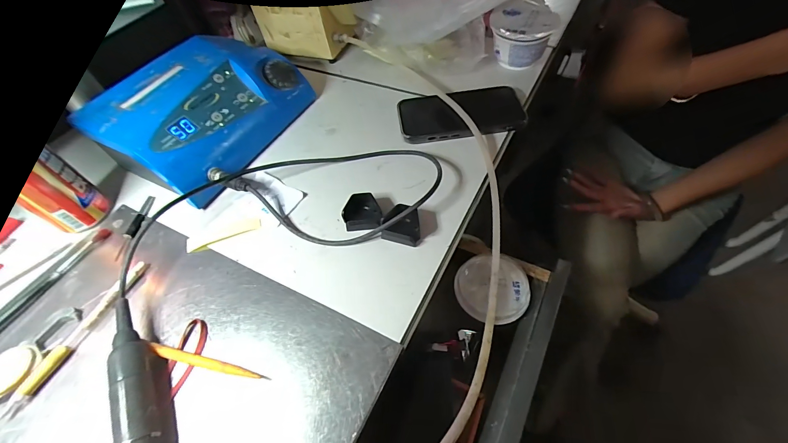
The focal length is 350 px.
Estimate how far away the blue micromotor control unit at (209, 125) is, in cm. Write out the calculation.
Edges: (121, 164), (285, 57)
Physical span ≈ 24.1 cm
Apparent span = √((285 − 121)² + (164 − 57)²) = 196 px
Distance from the camera = focal length × physical span ÷ apparent span = 350 × 24.1 ÷ 196 = 43.0 cm
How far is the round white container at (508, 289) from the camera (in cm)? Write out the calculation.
Edges: (454, 289), (530, 289)
Physical span ≈ 9.0 cm
Apparent span = 530 − 454 = 76 px
Distance from the camera = focal length × physical span ÷ apparent span = 350 × 9.0 ÷ 76 = 41.4 cm
